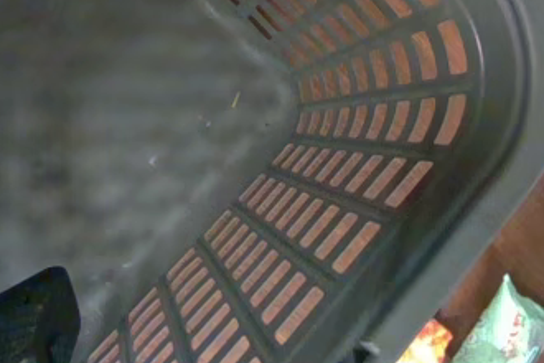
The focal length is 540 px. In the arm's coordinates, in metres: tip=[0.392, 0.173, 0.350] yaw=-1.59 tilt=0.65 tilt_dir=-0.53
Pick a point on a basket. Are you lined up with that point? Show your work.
Basket: at (190, 38)
Spot straight below the gripper: (189, 188)
Offset right in the image ≈ -0.003 m
Offset up in the image ≈ 0.117 m
Image right, in the arm's axes = (cos(yaw), sin(yaw)) = (cos(-1.59), sin(-1.59)) = (-0.019, -1.000)
Image up, in the arm's axes = (-sin(yaw), cos(yaw)) = (1.000, -0.019)
Move = offset right × image right + offset up × image up = -0.003 × (-0.019, -1.000) + 0.117 × (1.000, -0.019) = (0.117, 0.001) m
Goal = tip + move = (0.392, 0.173) + (0.117, 0.001) = (0.509, 0.174) m
Length of the move = √(0.117² + 0.001²) = 0.117 m
Lined up (within 0.02 m)? 0.117 ≥ 0.02, so no
